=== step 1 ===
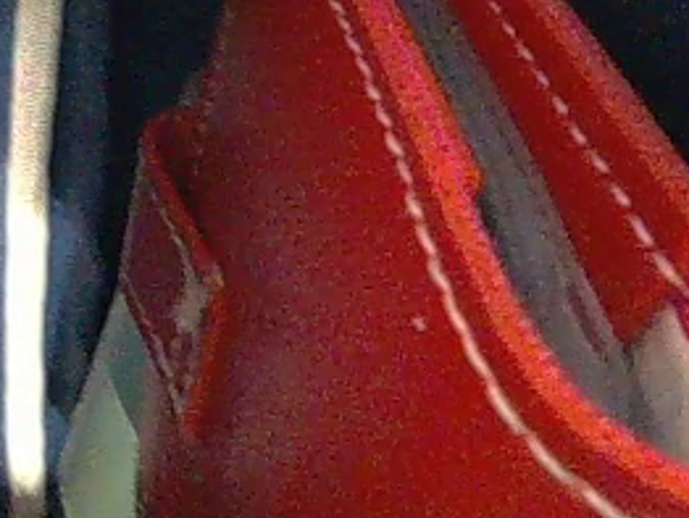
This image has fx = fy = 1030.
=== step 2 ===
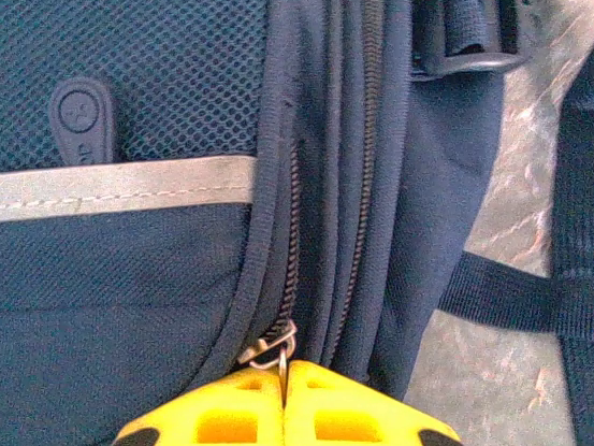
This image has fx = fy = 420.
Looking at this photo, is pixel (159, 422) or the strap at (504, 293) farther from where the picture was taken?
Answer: I think the strap at (504, 293).
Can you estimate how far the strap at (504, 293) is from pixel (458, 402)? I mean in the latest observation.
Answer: Best guess: 4.2 cm.
